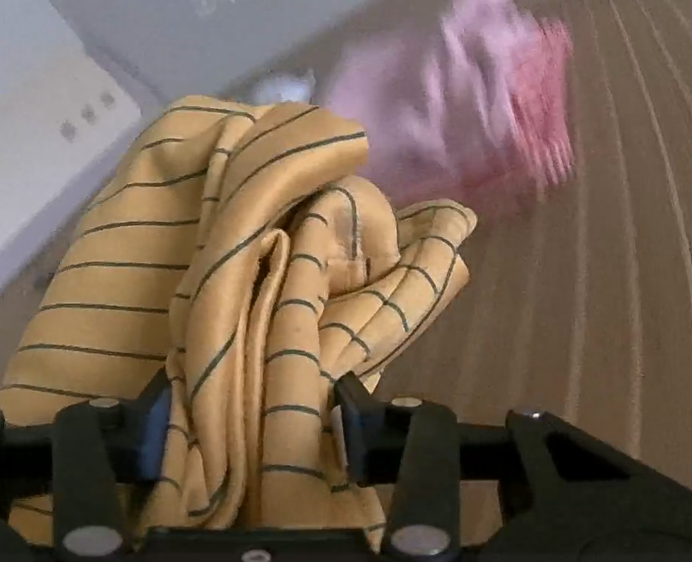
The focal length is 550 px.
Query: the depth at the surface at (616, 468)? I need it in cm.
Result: around 7.3 centimetres
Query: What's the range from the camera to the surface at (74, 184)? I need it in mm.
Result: around 1722 millimetres
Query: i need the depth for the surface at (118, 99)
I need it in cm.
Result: around 192.4 centimetres
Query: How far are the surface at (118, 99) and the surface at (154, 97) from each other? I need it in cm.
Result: around 15.7 centimetres
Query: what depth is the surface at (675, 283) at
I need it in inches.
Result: around 8.7 inches
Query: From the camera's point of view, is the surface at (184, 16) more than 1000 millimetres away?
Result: yes
